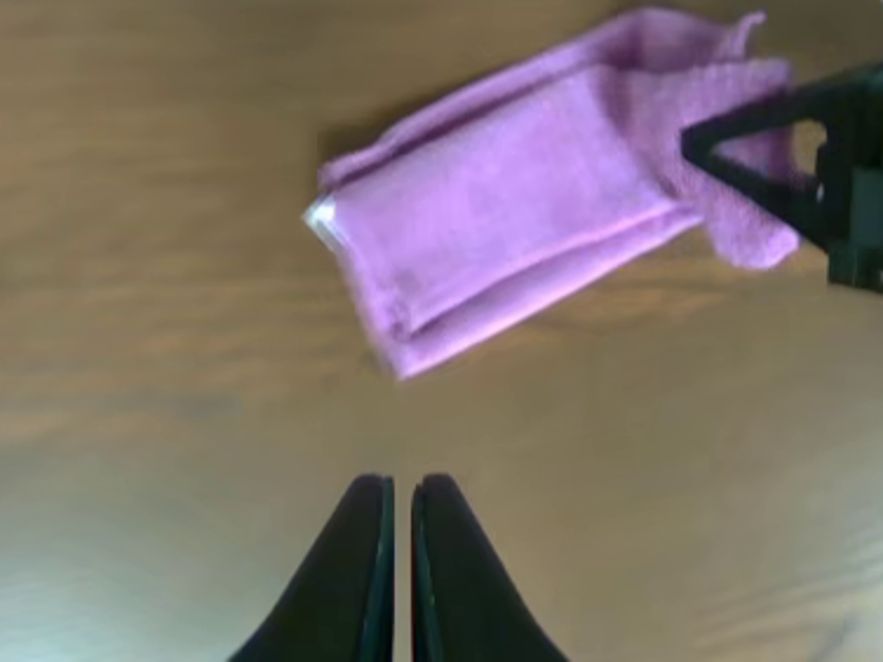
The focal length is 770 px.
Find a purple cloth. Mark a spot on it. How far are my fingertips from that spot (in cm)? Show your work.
Where the fingertips would meet: at (390, 510), depth ≈ 9.5 cm
Purple cloth: at (524, 184), depth ≈ 37.4 cm
Ahead = object depth - fingertip depth = 37.4 - 9.5 = 27.9 cm
Right of the fingertips ≈ 6.3 cm
Down from the fingertips ≈ -6.1 cm
Straight-line distance = √(ahead² + right² + down²) = √(27.9² + 6.3² + (-6.1)²) = 29.2 cm
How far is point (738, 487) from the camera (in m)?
0.394
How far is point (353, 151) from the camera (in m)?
0.361
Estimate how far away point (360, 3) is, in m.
0.374
